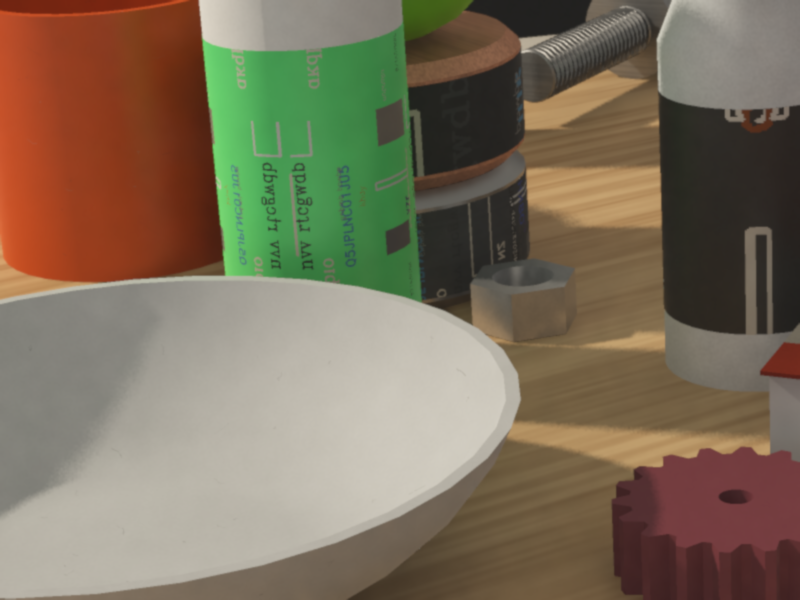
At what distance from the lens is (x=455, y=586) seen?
1.465ft

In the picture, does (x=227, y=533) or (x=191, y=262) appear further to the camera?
(x=191, y=262)

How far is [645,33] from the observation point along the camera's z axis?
0.819 meters

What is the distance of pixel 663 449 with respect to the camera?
0.505 metres

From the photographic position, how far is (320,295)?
514 mm

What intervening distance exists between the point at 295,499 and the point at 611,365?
4.36 inches

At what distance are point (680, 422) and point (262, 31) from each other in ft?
0.446

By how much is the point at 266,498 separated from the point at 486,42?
17.2cm

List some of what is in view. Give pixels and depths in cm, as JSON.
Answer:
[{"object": "mug", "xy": [105, 140], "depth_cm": 63.1}, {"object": "gear", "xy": [710, 528], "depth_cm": 42.7}]

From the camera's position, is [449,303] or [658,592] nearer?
[658,592]

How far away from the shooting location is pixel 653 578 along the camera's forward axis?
429 mm

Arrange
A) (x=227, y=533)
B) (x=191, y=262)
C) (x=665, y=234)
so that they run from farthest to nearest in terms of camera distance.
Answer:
(x=191, y=262) → (x=665, y=234) → (x=227, y=533)

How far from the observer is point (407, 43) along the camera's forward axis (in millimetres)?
604

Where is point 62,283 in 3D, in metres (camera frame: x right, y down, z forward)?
(-0.101, -0.005, 0.647)

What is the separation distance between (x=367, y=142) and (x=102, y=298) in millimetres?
74

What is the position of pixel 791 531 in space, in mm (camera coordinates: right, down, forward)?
(76, 45, 424)

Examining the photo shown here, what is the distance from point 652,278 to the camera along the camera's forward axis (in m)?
0.617

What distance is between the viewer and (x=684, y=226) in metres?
0.529
